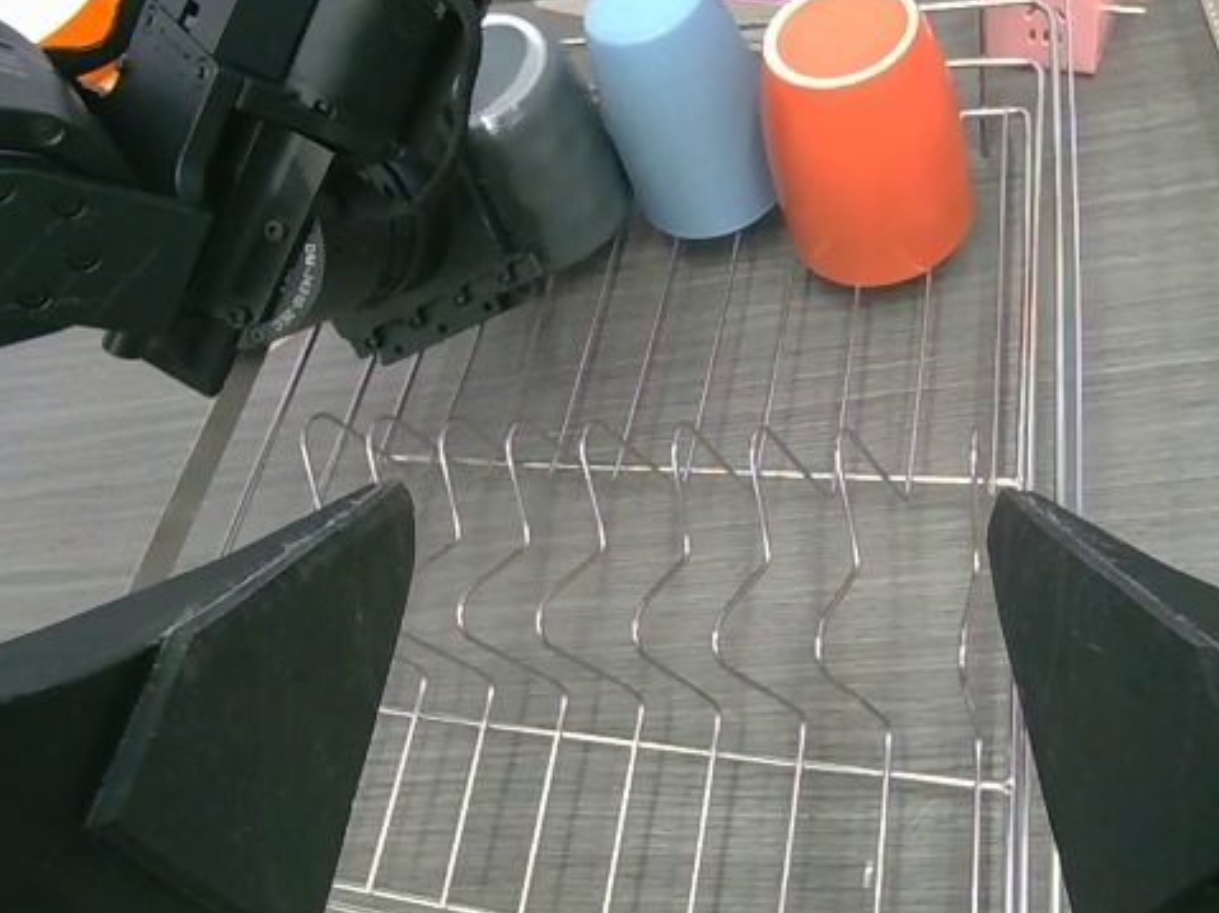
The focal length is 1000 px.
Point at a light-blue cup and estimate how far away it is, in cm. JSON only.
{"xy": [675, 67], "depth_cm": 39.7}
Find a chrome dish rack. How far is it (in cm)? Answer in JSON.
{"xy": [698, 756], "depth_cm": 37.2}
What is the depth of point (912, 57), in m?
0.351
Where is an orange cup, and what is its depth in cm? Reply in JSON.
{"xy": [861, 113], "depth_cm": 35.7}
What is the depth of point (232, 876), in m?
0.095
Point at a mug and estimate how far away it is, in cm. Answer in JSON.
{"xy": [550, 169], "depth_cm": 42.8}
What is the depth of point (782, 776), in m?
0.361
